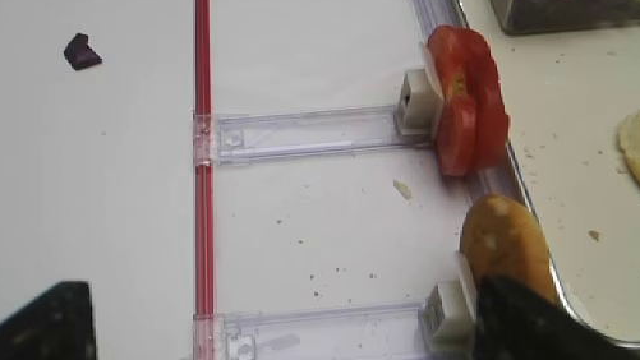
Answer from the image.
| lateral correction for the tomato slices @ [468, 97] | Right: 10.6 centimetres |
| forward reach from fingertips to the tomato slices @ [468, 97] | 23.8 centimetres |
